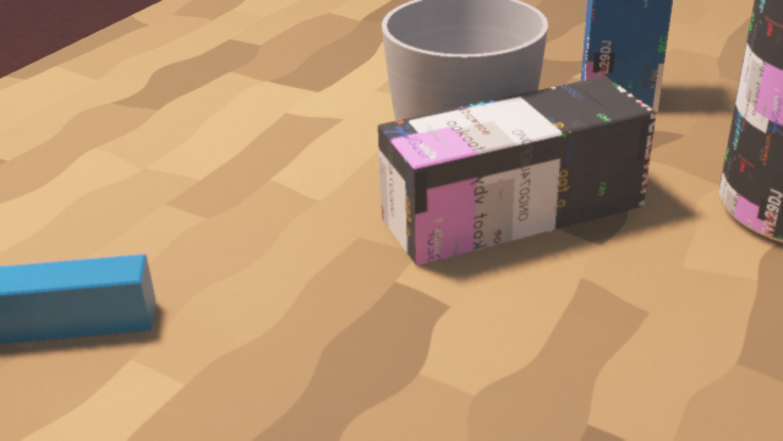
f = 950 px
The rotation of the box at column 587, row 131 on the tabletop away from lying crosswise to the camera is 22°.
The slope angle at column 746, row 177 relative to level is 90°.
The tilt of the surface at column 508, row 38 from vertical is 5°.
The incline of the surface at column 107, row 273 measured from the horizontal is 0°.
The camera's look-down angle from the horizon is 34°.
